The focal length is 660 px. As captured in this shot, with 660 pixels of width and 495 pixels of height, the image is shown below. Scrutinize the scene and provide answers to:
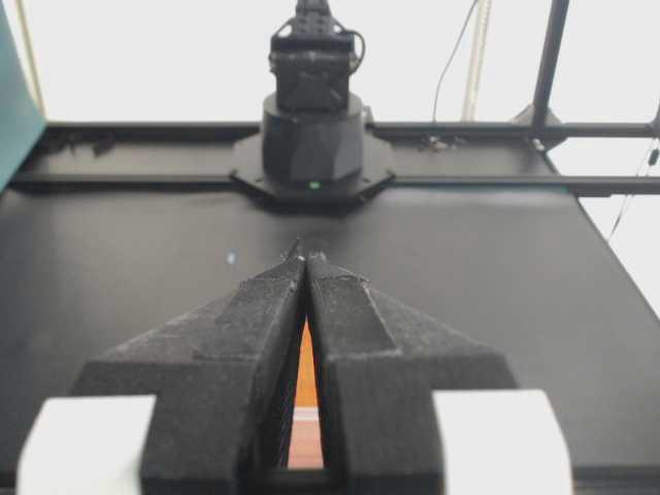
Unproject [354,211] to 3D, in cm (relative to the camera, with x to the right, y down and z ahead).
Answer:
(3.9, -3.4, 70.5)

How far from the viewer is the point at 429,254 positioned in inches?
24.93

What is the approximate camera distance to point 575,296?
0.58 meters

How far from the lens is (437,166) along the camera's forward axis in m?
0.81

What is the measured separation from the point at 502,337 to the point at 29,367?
366 millimetres

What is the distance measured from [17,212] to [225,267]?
10.16 inches

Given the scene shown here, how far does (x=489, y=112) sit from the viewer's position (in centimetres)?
115.1

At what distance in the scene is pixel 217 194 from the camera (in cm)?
73.8

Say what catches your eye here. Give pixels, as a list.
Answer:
- towel [305,361]

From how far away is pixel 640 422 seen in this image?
44.9 cm

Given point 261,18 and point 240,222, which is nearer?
point 240,222

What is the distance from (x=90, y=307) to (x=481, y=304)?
332 millimetres

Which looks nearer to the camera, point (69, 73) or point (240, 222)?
point (240, 222)

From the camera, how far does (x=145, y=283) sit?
586 millimetres

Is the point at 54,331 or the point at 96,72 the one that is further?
the point at 96,72

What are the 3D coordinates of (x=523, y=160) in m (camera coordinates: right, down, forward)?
(0.261, -0.106, 0.835)

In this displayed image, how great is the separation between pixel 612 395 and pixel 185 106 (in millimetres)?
888

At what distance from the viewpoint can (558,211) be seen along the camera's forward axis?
71.2 cm
